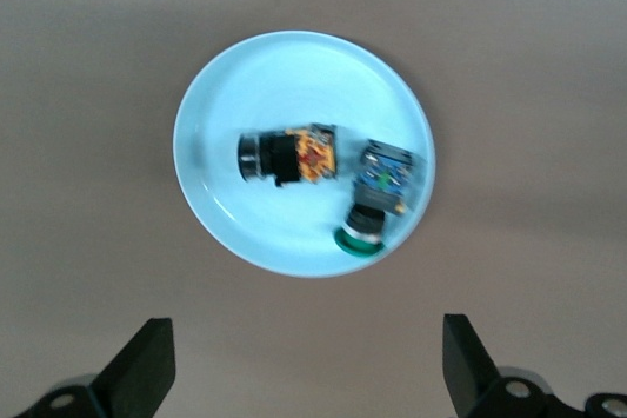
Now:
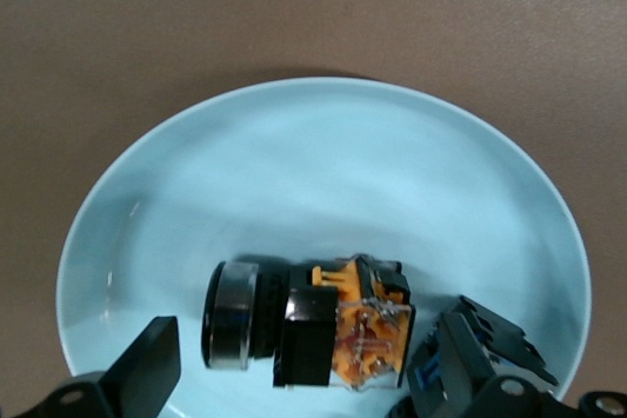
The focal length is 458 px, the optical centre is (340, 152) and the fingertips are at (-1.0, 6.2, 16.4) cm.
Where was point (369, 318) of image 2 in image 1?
[313, 144]
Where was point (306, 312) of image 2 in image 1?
[281, 145]
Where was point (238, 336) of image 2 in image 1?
[253, 163]
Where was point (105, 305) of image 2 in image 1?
[198, 172]
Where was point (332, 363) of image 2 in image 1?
[298, 169]
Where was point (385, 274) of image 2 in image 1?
[323, 127]
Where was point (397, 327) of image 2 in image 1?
[327, 147]
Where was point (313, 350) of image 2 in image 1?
[288, 163]
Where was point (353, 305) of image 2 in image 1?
[304, 138]
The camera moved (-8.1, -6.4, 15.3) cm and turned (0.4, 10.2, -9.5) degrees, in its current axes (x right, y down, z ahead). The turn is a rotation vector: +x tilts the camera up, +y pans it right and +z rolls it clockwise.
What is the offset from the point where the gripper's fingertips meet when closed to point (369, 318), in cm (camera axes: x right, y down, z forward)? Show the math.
Match in image 1: (313, 144)
Lens distortion: small
Without the rotation = (313, 144) rotated by (-0.4, -10.2, 9.5) degrees = (231, 136)
Shift in y = 136 - 318 = -182 px
Pixels from centre = 136 - 152 = -16 px
Depth = (focal length * move down - pixels from centre * move ahead) / shift = (458 * (-6.4) - (-16) * 15.3) / (-182) = (-2931.2 - (-244.8)) / (-182) = -2686.4 / (-182) = 14.8 cm
Right of the camera = (x - centre x) * depth / focal length = (369 - 340) * 14.8 / 458 = 0.9 cm
Down from the camera = (y - centre y) * depth / focal length = (318 - 152) * 14.8 / 458 = 5.4 cm
From the fingertips = (right, down, depth) - fingertips = (0.9, 5.4, 14.8) - (-1.0, 6.2, 16.4) = (1.9, -0.8, -1.6) cm
Would closing now pinch that exact spot? maybe
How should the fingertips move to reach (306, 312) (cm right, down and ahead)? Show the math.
Match in image 1: (281, 145)
Lens distortion: small
Without the rotation = (281, 145) rotated by (-0.4, -10.2, 9.5) degrees = (197, 131)
Shift in y = 131 - 312 = -181 px
Pixels from centre = 131 - 152 = -21 px
Depth = (focal length * move down - pixels from centre * move ahead) / shift = (458 * (-6.4) - (-21) * 15.3) / (-181) = (-2931.2 - (-321.3)) / (-181) = -2609.9 / (-181) = 14.4 cm
Right of the camera = (x - centre x) * depth / focal length = (306 - 340) * 14.4 / 458 = -1.1 cm
Down from the camera = (y - centre y) * depth / focal length = (312 - 152) * 14.4 / 458 = 5.0 cm
From the fingertips = (right, down, depth) - fingertips = (-1.1, 5.0, 14.4) - (-1.0, 6.2, 16.4) = (-0.1, -1.2, -2.0) cm
Would closing now pinch that exact spot? maybe
